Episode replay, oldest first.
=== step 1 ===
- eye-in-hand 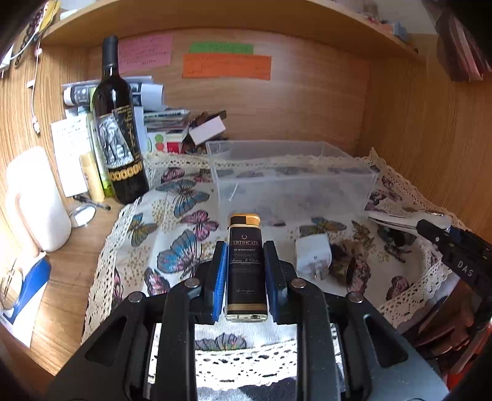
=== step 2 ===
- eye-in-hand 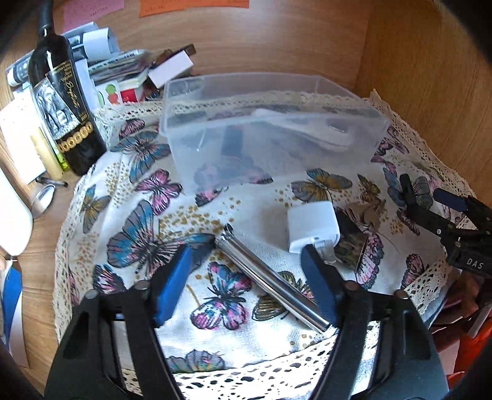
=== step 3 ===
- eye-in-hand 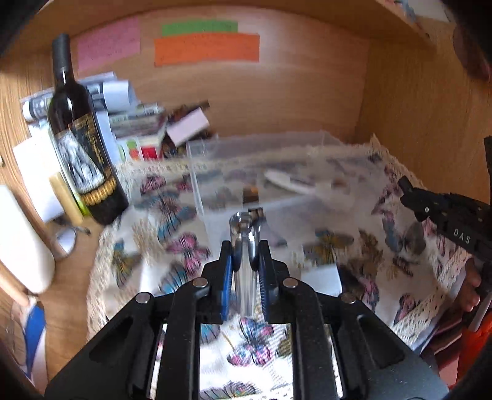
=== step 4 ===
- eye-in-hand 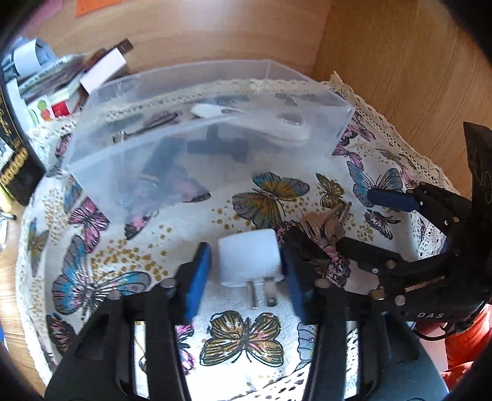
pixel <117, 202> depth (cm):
11.1
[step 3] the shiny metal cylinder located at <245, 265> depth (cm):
10.5
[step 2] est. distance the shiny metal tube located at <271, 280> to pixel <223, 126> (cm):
11.0
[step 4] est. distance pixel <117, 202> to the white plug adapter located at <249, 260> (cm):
9.9
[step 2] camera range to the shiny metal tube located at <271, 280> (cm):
11.6
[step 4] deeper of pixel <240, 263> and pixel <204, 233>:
pixel <204, 233>
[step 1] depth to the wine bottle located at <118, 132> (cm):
22.0
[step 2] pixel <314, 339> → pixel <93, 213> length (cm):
22.9
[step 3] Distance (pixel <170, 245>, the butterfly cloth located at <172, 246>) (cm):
0.3
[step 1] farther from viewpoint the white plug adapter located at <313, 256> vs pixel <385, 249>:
pixel <385, 249>
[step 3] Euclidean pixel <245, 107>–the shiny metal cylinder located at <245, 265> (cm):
35.5
